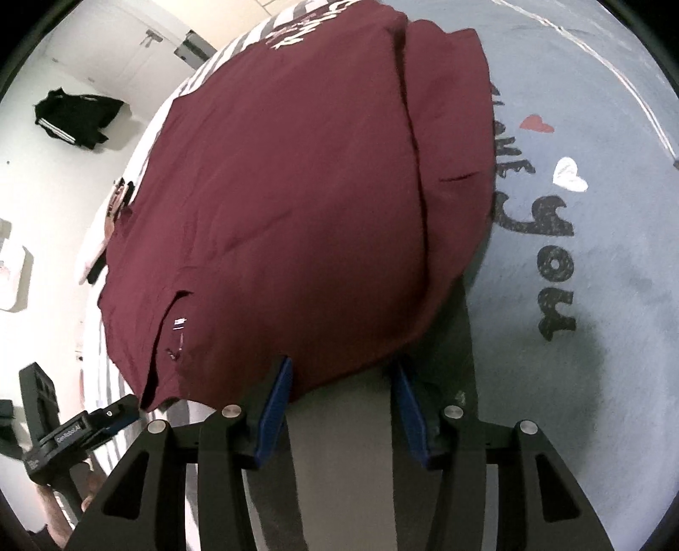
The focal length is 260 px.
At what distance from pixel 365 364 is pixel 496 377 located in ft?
0.191

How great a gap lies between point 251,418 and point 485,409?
0.091 m

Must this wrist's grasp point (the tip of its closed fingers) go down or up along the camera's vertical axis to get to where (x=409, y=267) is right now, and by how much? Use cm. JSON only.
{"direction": "up", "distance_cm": 4.7}

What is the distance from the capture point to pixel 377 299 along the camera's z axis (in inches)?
4.55

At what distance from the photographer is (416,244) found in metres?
0.112

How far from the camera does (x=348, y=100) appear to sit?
0.148 metres

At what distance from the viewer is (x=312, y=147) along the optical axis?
0.152 m

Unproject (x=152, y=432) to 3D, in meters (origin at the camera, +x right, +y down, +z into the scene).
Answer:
(-0.061, 0.046, 0.059)

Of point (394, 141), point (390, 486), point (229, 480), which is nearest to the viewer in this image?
point (229, 480)

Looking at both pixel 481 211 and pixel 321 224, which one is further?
pixel 321 224

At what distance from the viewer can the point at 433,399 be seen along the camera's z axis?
0.268 feet

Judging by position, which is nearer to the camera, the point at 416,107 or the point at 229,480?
the point at 229,480

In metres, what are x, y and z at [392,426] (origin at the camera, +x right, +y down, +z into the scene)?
(0.023, 0.060, 0.104)

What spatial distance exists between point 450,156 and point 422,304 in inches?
3.12

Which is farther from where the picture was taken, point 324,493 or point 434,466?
point 324,493

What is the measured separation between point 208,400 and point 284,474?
64mm

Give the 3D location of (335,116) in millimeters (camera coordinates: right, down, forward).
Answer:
(-3, -118, 150)

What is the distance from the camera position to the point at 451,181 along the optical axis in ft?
0.370

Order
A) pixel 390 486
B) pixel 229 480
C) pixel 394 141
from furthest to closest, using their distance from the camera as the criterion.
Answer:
pixel 394 141
pixel 390 486
pixel 229 480

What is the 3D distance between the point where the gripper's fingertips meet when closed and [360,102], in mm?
165

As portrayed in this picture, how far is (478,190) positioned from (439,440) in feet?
0.354

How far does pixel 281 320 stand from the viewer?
5.19 inches

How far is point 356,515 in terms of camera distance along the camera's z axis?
9.3 cm

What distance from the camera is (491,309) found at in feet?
0.321

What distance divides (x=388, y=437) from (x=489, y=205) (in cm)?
11.6

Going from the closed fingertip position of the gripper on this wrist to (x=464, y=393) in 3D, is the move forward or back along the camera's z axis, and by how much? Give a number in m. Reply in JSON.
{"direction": "back", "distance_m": 0.034}

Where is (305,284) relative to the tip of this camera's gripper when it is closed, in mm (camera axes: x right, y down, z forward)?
(-19, -40, 1)
